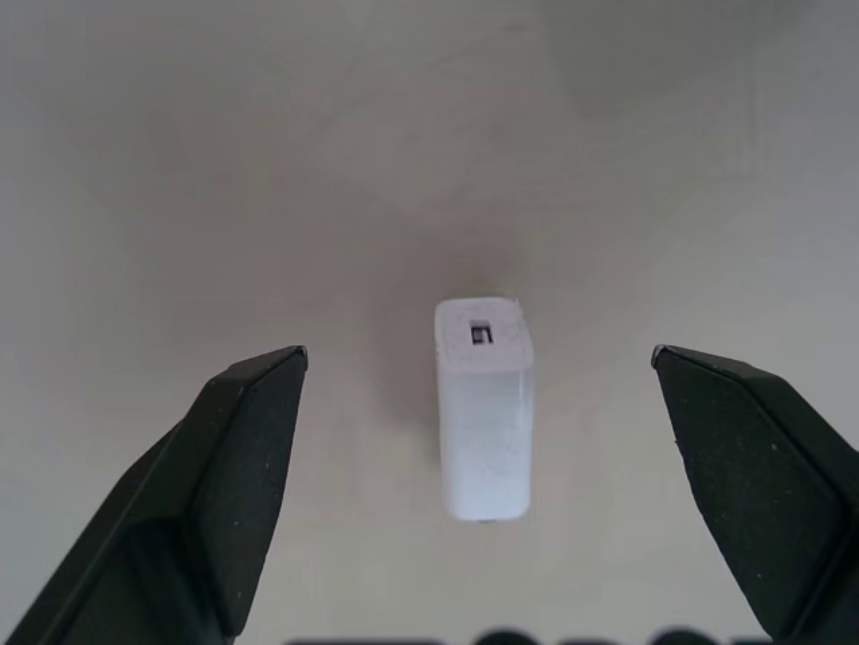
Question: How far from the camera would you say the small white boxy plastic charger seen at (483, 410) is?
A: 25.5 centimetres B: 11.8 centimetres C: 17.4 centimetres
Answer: B

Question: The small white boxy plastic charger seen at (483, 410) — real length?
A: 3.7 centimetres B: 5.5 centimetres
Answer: B

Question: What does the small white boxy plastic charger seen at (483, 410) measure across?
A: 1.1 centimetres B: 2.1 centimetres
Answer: B

